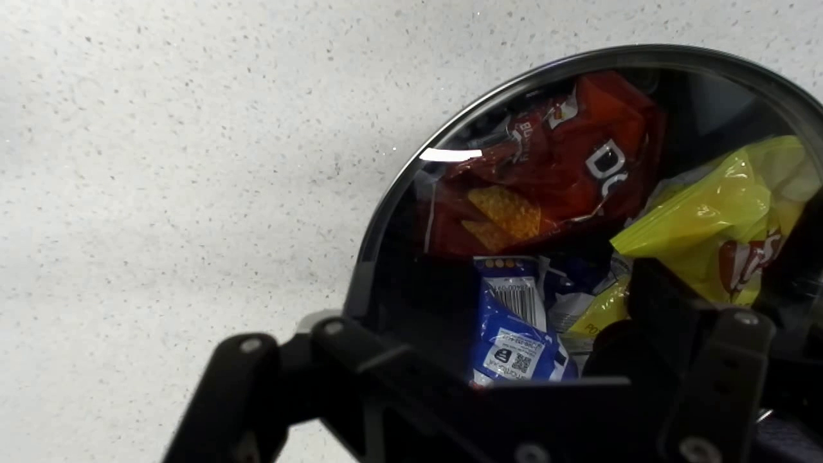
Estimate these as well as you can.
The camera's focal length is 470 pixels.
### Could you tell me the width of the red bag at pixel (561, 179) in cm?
About 7.0 cm.

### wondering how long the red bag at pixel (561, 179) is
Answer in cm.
About 12.6 cm.

